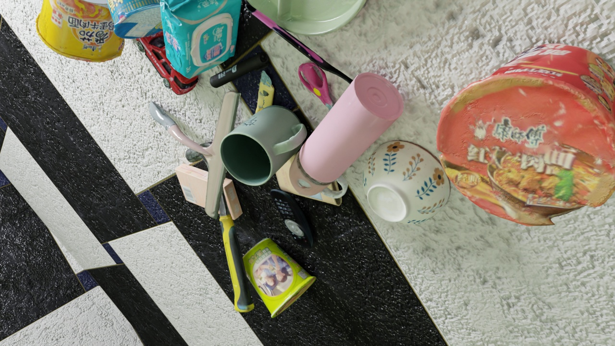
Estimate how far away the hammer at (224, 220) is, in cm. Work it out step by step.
Opposite edges: (197, 152), (249, 311)
Physical span across the line of sight ≈ 31.2 cm
Apparent span = sqrt((249 - 197)^2 + (311 - 152)^2) = 167 px
Focal length ≈ 440 px
Depth = focal length * physical span / apparent span = 440 * 31.2 / 167 = 82.2 cm
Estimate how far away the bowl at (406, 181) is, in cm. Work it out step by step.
Opposite edges: (362, 181), (450, 182)
Physical span across the line of sight ≈ 11.1 cm
Apparent span = sqrt((450 - 362)^2 + (182 - 181)^2) = 88 px
Depth = focal length * physical span / apparent span = 440 * 11.1 / 88 = 55.5 cm
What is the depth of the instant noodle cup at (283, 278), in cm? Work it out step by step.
Opposite edges: (247, 251), (296, 300)
Physical span across the line of sight ≈ 13.3 cm
Apparent span = sqrt((296 - 247)^2 + (300 - 251)^2) = 69 px
Depth = focal length * physical span / apparent span = 440 * 13.3 / 69 = 84.8 cm
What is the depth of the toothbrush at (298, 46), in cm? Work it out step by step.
Opposite edges: (244, 5), (349, 83)
Physical span across the line of sight ≈ 15.9 cm
Apparent span = sqrt((349 - 244)^2 + (83 - 5)^2) = 131 px
Depth = focal length * physical span / apparent span = 440 * 15.9 / 131 = 53.4 cm
